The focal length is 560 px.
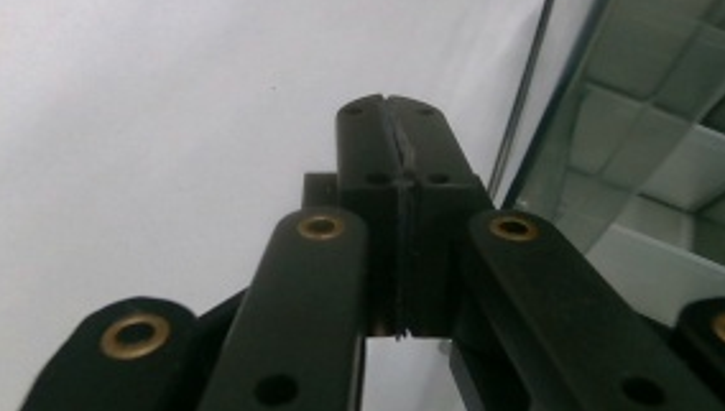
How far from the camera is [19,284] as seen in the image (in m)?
0.169

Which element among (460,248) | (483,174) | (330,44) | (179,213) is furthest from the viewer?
(330,44)

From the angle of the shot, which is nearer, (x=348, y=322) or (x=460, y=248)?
(x=348, y=322)

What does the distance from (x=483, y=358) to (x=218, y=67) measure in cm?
16.9

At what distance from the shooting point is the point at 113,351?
61 mm

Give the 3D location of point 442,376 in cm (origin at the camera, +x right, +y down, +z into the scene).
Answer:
(2.5, 5.3, 17.2)

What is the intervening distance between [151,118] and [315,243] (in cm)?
14.7

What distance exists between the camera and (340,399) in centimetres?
5.3

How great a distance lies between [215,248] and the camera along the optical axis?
0.182 meters

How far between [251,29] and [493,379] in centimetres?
18.6

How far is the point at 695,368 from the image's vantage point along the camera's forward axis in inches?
2.47

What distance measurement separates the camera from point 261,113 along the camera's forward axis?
0.208m

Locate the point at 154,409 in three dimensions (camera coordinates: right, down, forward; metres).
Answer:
(-0.021, 0.020, 0.054)

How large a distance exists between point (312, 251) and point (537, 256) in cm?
3.0

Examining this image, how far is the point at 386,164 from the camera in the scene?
0.322 ft

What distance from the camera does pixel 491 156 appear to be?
211 millimetres

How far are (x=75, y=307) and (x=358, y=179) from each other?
12.0 centimetres

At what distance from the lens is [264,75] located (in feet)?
0.709

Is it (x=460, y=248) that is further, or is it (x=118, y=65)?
(x=118, y=65)

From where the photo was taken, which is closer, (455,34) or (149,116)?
(149,116)

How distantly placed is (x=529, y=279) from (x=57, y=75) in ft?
0.658

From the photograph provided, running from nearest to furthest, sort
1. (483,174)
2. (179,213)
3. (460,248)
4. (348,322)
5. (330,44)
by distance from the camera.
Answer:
(348,322) → (460,248) → (179,213) → (483,174) → (330,44)

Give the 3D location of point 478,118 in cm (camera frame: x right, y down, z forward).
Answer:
(4.5, -3.4, 21.8)
